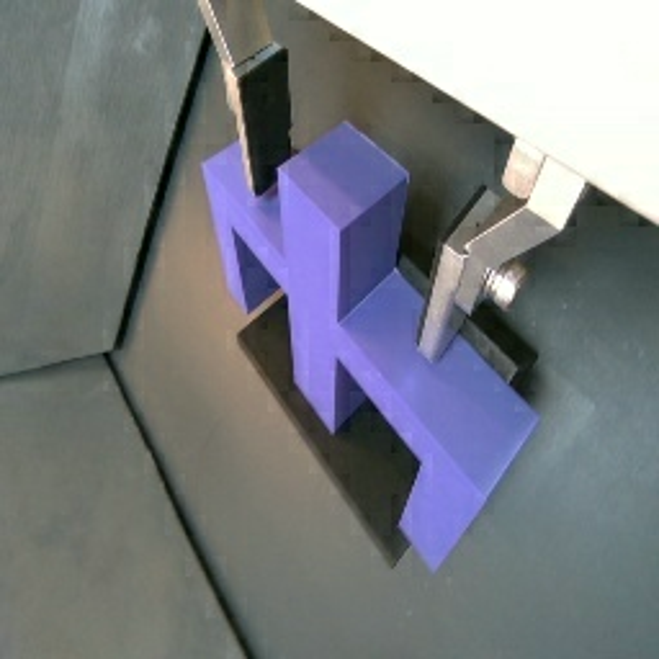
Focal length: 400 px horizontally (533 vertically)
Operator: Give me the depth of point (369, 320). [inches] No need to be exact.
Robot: 6
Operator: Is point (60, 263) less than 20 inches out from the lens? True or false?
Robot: true
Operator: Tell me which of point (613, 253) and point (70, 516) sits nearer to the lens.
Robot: point (613, 253)
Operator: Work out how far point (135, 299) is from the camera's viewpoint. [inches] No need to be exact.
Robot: 14
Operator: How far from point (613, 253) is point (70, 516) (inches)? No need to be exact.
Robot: 15
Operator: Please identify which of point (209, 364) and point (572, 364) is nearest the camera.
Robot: point (572, 364)
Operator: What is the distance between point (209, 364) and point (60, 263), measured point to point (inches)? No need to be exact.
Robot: 6
